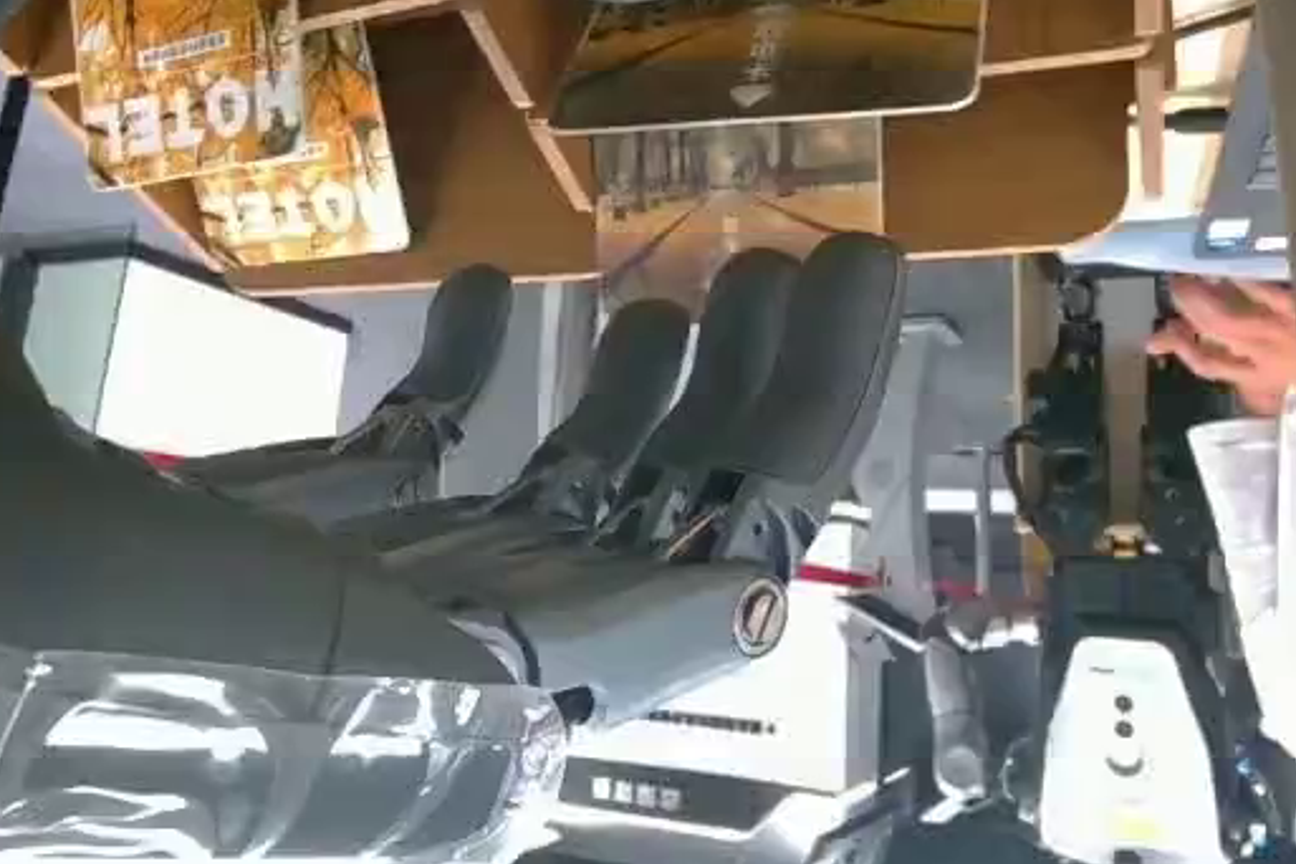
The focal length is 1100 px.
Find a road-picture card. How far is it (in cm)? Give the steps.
Location: (784, 21)
Edges: (584, 34), (985, 10)
Apparent size = √((985 − 584)² + (34 − 10)²) = 402 px
Physical size ≈ 5.3 cm
Depth = focal length × physical size ÷ apparent size = 1100 × 5.3 ÷ 402 = 14.5 cm
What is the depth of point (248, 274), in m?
0.243
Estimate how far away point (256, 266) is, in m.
0.242
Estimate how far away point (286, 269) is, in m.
0.240
